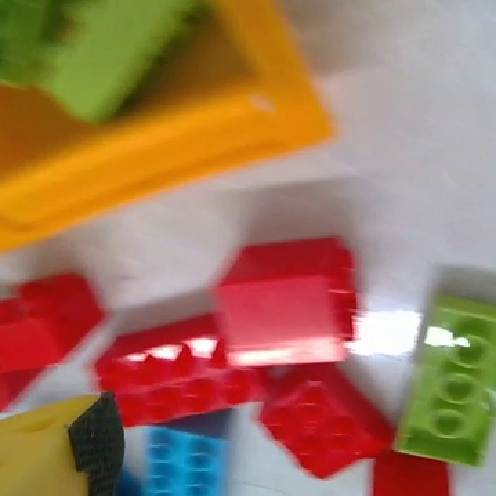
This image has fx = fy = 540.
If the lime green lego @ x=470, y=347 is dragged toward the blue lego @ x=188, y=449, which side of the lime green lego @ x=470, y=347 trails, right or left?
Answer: right
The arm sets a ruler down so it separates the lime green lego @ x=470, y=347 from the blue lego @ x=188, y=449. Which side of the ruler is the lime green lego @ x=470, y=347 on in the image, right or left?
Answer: right
